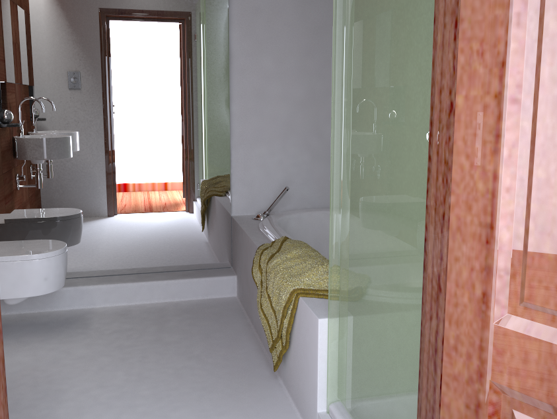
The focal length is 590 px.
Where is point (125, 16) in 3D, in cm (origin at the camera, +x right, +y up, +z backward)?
(-85, 107, -323)

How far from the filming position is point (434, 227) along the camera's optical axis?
99 centimetres

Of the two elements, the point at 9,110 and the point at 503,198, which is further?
the point at 9,110

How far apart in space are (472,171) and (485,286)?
17 cm

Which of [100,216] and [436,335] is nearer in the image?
[436,335]

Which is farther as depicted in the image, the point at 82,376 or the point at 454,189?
the point at 82,376

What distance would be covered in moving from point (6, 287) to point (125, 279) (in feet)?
2.51

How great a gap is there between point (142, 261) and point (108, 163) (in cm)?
61

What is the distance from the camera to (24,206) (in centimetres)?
329

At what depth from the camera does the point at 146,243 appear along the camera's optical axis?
3.49 metres

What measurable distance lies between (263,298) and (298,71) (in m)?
1.62

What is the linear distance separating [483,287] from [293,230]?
103 inches

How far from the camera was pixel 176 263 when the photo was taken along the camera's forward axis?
3552 millimetres

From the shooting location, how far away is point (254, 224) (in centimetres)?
335

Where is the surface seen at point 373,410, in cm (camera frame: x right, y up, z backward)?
(27, -56, -164)

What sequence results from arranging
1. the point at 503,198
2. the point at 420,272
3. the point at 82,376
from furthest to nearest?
the point at 82,376 → the point at 420,272 → the point at 503,198

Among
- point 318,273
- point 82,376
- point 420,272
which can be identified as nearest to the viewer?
point 420,272

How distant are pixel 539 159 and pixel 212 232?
2.89 meters

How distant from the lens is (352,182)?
172 cm

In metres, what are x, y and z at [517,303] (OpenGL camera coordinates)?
(0.34, -0.13, -0.84)

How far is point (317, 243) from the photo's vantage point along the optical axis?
11.7 feet

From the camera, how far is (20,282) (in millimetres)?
2755

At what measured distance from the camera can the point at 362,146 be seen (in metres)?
1.64
